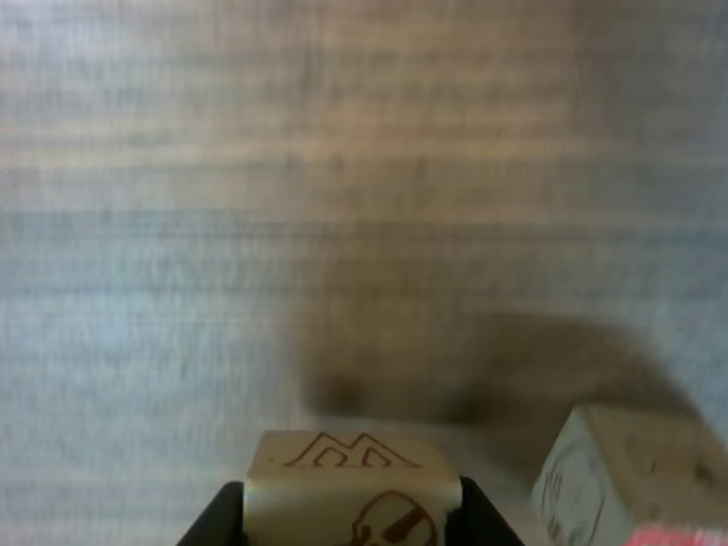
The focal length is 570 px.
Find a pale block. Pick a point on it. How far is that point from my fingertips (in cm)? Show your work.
Where the fingertips would meet: at (347, 512), depth ≈ 9.5 cm
Pale block: at (352, 493), depth ≈ 8.0 cm
Forward = object depth - fingertip depth = 8.0 - 9.5 = -1.5 cm
Right of the fingertips ≈ 0.1 cm
Down from the fingertips ≈ -0.8 cm
Straight-line distance = √(forward² + right² + down²) = √((-1.5)² + 0.1² + (-0.8)²) = 1.7 cm
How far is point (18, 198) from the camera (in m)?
0.094
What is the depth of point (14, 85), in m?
0.085
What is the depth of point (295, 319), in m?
0.106
